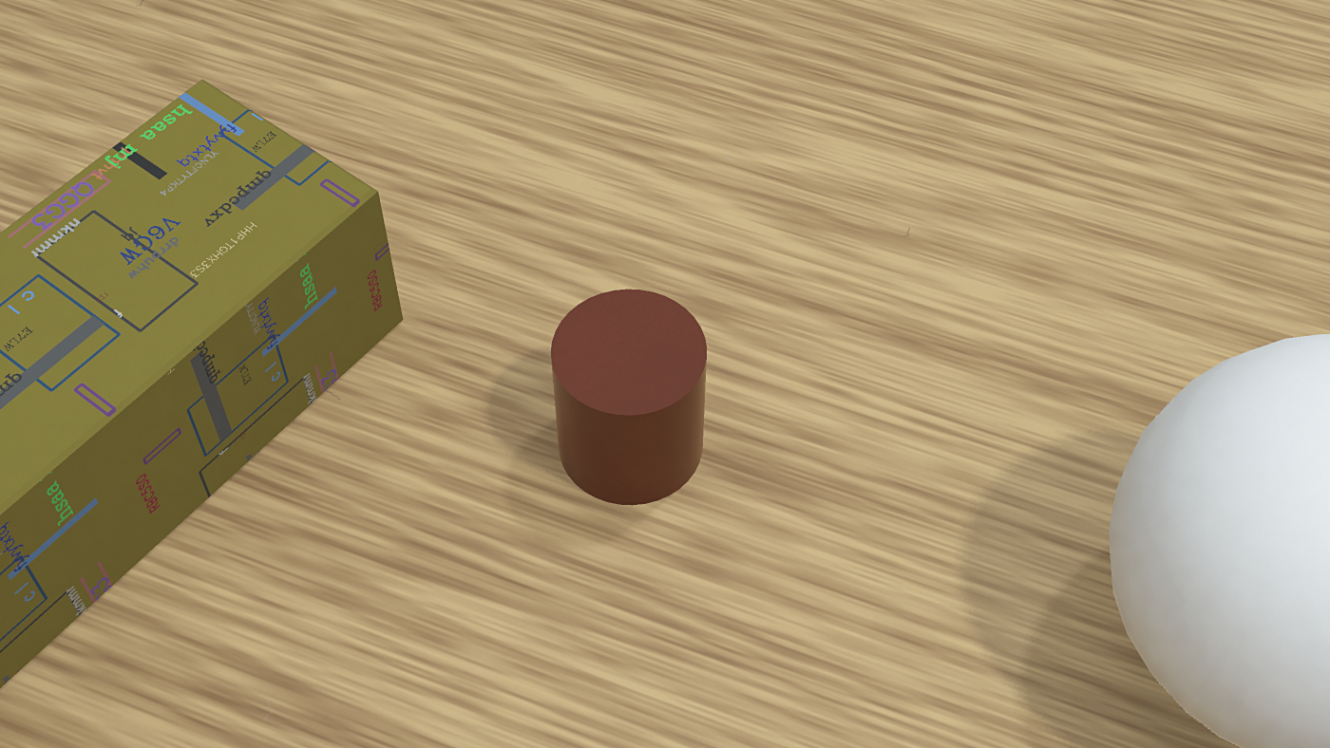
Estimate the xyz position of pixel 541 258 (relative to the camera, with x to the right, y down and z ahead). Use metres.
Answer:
(-0.024, -0.023, 0.341)

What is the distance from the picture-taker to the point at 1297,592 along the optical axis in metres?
0.236

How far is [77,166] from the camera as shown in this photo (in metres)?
0.354

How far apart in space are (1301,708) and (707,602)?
0.324 ft

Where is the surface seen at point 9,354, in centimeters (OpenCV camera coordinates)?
(-10.6, -0.3, 27.9)

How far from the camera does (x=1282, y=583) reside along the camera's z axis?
0.778ft

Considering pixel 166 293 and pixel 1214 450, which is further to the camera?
pixel 166 293

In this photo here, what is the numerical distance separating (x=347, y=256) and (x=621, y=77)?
0.301 feet

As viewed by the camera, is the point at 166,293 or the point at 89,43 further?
the point at 89,43

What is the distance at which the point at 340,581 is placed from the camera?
0.299 m

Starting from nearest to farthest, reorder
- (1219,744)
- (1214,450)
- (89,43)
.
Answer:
1. (1214,450)
2. (1219,744)
3. (89,43)

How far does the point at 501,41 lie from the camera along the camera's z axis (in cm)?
37.6

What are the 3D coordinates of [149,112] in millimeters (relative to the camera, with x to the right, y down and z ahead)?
(-108, -55, 363)

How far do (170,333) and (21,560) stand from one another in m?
0.043

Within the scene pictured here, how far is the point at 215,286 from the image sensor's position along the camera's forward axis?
0.287 meters

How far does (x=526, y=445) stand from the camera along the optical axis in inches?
12.41

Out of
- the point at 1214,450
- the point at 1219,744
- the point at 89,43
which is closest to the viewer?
the point at 1214,450

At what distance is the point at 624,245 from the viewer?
343 mm

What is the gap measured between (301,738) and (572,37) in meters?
0.168

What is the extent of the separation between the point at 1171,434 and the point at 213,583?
16.1 cm

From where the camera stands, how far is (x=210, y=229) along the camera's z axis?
0.294 metres

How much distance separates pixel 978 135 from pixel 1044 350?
0.184 feet

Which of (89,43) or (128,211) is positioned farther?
(89,43)
